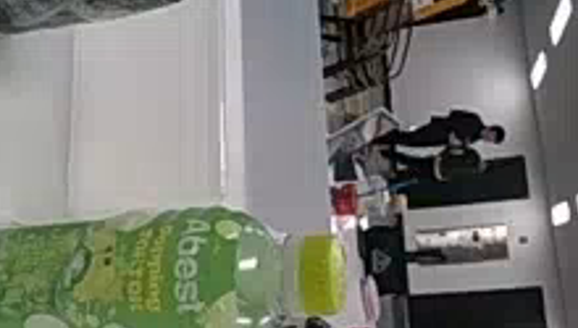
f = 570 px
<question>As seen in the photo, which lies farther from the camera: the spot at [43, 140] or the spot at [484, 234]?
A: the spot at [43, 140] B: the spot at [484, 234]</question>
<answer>B</answer>
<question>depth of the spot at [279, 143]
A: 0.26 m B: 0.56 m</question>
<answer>B</answer>
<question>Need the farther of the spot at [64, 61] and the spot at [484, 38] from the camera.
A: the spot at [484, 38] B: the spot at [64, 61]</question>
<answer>A</answer>
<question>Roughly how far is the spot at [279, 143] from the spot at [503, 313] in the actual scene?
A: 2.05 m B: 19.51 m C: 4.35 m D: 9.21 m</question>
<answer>D</answer>
